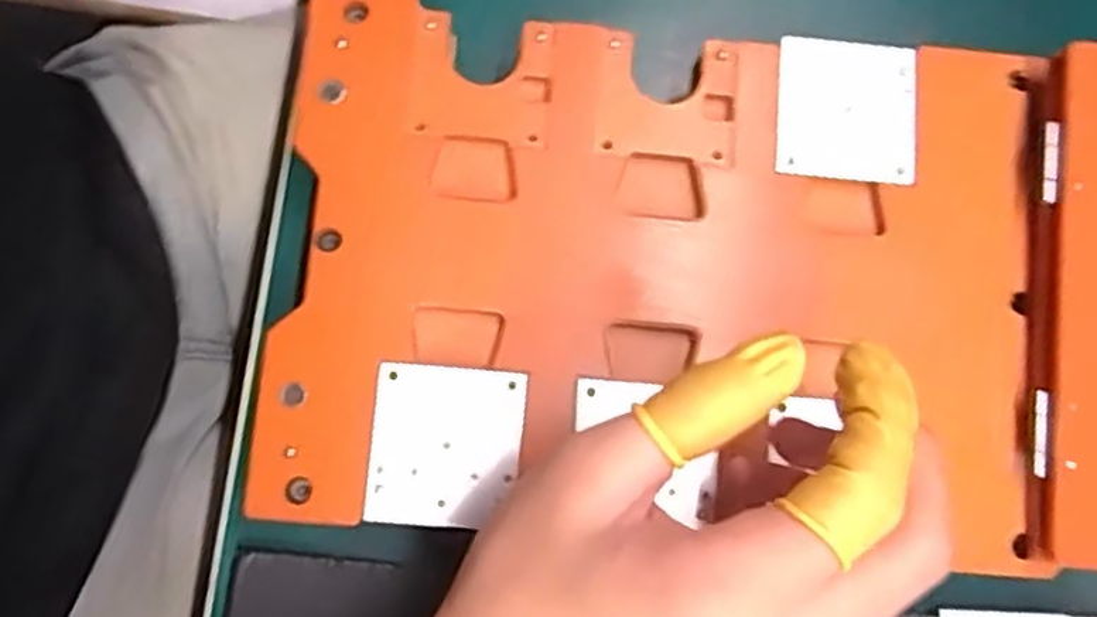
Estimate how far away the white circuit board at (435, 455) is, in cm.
27.7
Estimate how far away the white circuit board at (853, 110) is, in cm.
30.4
